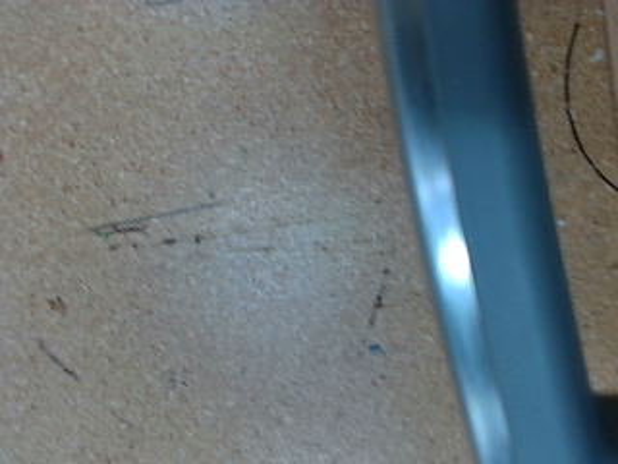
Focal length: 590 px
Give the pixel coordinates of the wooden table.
196,232
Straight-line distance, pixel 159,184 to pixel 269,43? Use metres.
0.077 m.
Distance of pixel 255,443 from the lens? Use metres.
0.276 m.
